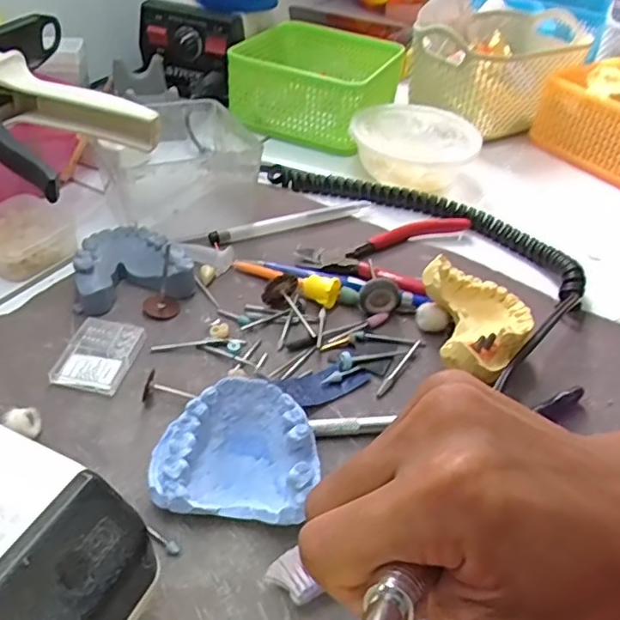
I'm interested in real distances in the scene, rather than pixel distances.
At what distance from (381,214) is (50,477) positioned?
0.326m

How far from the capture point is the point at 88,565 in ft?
0.592

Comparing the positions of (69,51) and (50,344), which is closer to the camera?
(50,344)

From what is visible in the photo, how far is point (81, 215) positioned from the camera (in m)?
0.427

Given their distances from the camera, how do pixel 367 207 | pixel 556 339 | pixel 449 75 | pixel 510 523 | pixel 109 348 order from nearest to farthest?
1. pixel 510 523
2. pixel 109 348
3. pixel 556 339
4. pixel 367 207
5. pixel 449 75

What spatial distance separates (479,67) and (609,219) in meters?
0.187

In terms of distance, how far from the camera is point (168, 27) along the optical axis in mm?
554

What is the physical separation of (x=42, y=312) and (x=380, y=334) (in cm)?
19.5

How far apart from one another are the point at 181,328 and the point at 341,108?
260 mm

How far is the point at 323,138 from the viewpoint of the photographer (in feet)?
1.713

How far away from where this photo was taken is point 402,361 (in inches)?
13.15

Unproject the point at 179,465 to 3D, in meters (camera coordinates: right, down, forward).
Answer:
(-0.054, 0.064, 0.249)

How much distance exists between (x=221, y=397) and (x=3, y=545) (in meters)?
0.110

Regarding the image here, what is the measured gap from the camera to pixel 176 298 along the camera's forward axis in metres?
0.357

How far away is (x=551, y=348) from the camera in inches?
14.05

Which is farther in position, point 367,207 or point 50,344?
point 367,207

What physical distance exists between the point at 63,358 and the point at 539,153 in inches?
18.41

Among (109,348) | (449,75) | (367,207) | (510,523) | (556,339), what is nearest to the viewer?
(510,523)

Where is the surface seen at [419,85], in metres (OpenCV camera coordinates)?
(0.105, -0.216, 0.584)

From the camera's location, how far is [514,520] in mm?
149

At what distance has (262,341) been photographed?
13.45 inches

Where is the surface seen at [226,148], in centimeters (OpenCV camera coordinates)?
(-6.2, -11.9, 44.7)

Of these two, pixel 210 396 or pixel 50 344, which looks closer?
pixel 210 396
